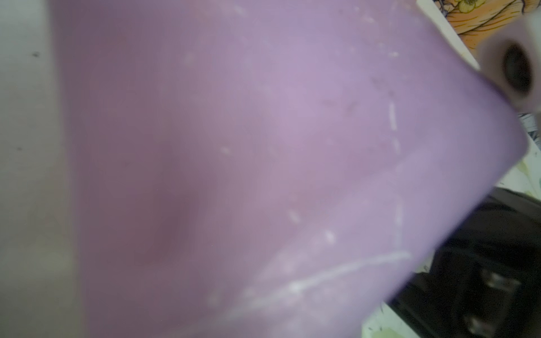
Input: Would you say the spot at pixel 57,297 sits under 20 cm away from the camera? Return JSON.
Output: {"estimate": true}
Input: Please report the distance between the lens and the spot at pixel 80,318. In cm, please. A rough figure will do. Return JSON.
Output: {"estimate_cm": 7}
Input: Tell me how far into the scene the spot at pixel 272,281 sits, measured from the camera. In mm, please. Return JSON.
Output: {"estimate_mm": 80}
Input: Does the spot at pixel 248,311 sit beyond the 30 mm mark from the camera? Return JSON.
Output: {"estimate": true}
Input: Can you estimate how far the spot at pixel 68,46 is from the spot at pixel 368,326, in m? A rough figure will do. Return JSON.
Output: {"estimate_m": 0.22}
